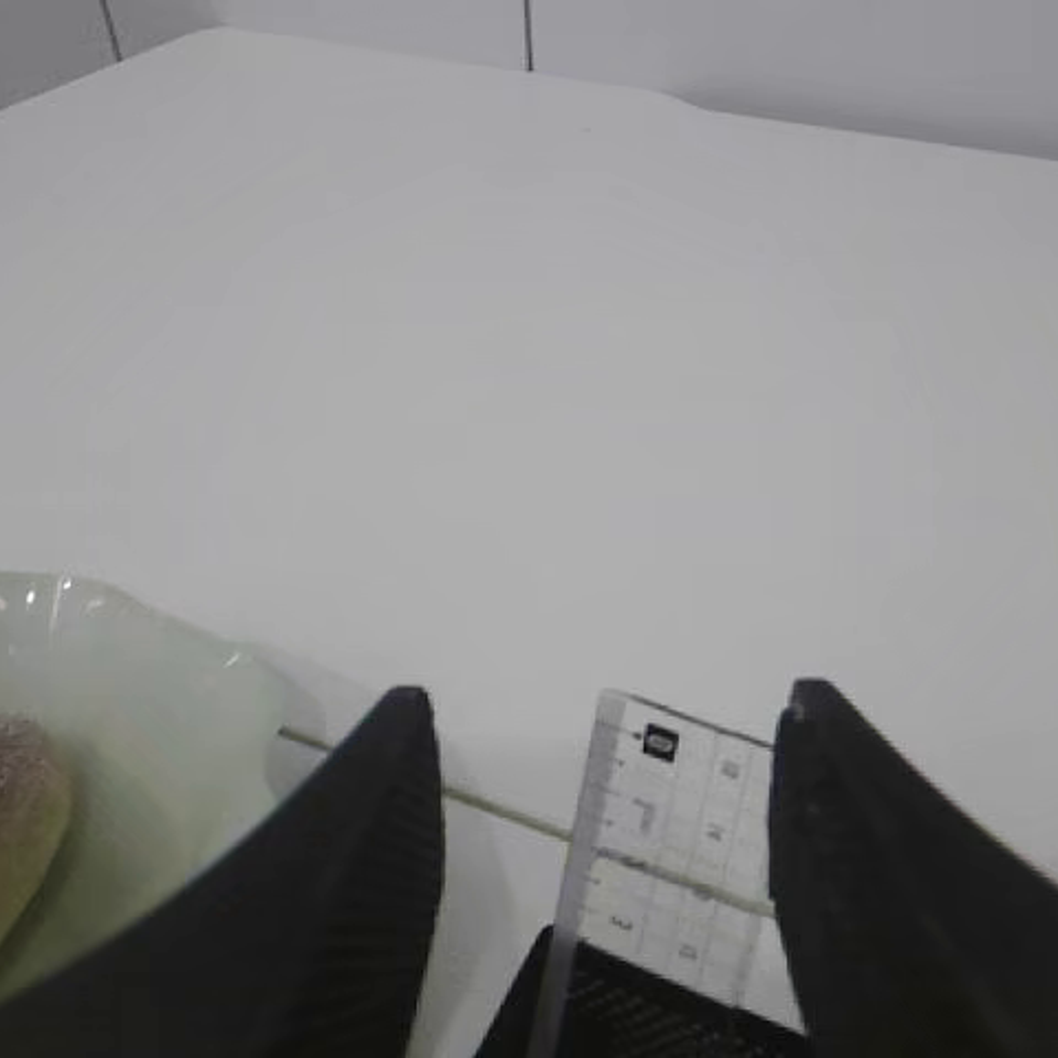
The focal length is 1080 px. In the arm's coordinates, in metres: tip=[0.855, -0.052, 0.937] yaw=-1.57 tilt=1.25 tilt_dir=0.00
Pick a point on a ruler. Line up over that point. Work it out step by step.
Ruler: at (664, 869)
Where the gripper would land: (600, 947)
Offset right in the image ≈ 0.010 m
Offset up in the image ≈ 0.006 m
Image right, in the arm's axes = (cos(yaw), sin(yaw)) = (cos(-1.57), sin(-1.57)) = (0.001, -1.000)
Image up, in the arm's axes = (-sin(yaw), cos(yaw)) = (1.000, 0.001)
Move = offset right × image right + offset up × image up = 0.010 × (0.001, -1.000) + 0.006 × (1.000, 0.001) = (0.006, -0.010) m
New position = tip + move = (0.855, -0.052) + (0.006, -0.010) = (0.861, -0.062) m
Distance to move = √(0.006² + (-0.010)²) = 0.012 m
Lined up before the move (within 0.02 m)? 0.012 < 0.02, so yes
